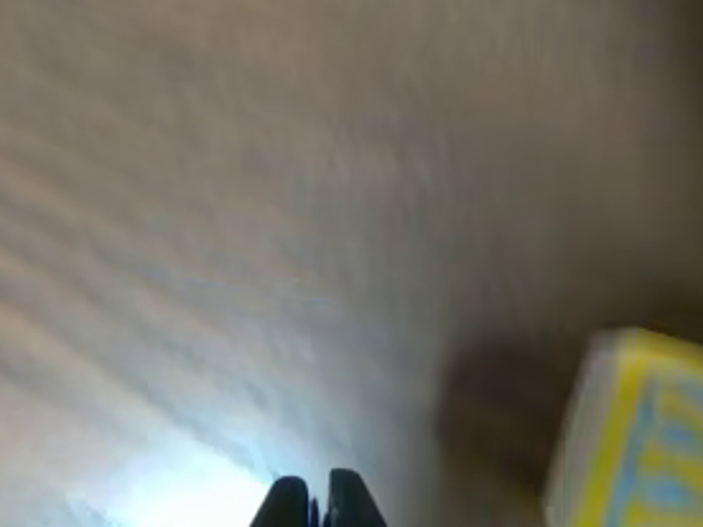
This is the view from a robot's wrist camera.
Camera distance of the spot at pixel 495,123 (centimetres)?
It's 14 centimetres away.
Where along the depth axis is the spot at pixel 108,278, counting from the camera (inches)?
Its depth is about 6 inches.
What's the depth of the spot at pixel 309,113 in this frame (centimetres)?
Its depth is about 15 centimetres.
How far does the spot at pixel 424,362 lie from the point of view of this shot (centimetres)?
About 14 centimetres.
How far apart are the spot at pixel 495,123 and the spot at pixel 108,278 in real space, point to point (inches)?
Roughly 3 inches.
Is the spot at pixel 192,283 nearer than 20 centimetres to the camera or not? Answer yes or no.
Yes.
